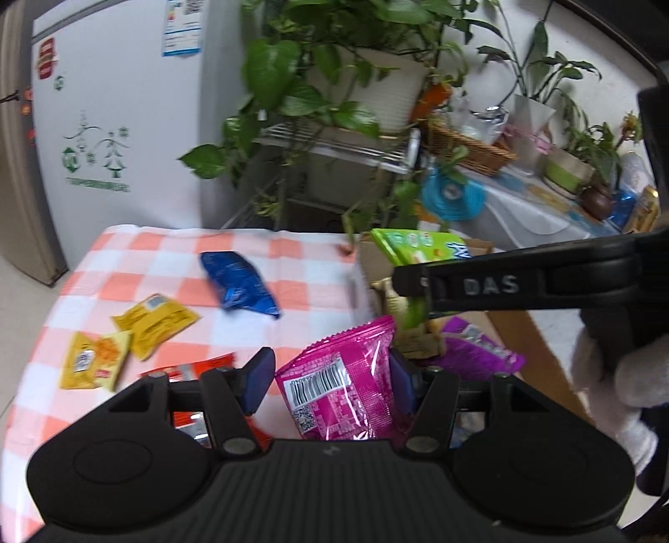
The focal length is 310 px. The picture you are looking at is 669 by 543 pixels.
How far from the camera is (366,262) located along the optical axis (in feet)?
1.22

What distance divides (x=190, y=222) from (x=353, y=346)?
0.42 meters

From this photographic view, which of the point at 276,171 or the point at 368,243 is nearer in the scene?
the point at 368,243

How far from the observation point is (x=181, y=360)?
0.28 m

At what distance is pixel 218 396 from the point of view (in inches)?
3.19

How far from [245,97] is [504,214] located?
1.597 ft

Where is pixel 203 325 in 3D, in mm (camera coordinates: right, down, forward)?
(-140, 49, 321)

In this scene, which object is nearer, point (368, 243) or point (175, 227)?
point (368, 243)

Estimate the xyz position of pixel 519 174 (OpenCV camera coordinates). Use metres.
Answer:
(0.457, -0.259, 0.626)

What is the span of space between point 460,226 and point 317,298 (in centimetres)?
30.3

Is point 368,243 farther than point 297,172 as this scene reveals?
No

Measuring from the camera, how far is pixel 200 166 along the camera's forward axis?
354 millimetres

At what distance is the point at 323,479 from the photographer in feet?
0.16

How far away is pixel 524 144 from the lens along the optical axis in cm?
59.2

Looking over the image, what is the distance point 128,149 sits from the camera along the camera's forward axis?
40.1 cm

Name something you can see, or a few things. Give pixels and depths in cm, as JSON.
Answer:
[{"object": "purple packet", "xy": [481, 351], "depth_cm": 28.8}, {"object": "pink packet", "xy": [343, 384], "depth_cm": 13.6}]

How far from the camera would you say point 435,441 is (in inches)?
2.38

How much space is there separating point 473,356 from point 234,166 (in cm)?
48.3
